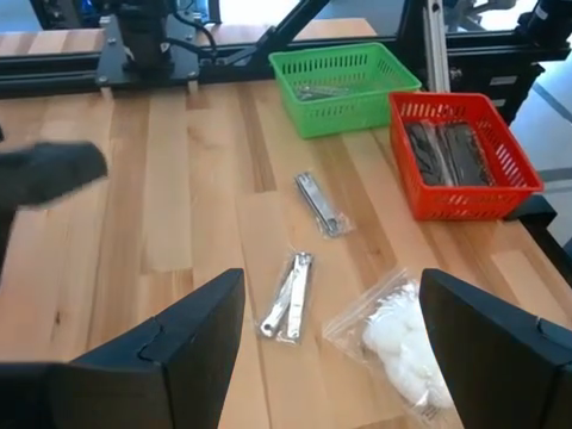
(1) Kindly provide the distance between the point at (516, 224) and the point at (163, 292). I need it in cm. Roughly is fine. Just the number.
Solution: 34
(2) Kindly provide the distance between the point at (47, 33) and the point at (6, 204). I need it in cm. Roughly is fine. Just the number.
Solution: 55
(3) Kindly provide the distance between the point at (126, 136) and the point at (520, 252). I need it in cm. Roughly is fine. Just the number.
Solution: 43
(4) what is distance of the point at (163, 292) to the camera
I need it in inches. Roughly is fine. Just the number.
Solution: 13
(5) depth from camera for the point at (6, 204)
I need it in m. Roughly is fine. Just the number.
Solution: 0.18
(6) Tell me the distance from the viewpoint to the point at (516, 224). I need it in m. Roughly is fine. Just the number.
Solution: 0.37
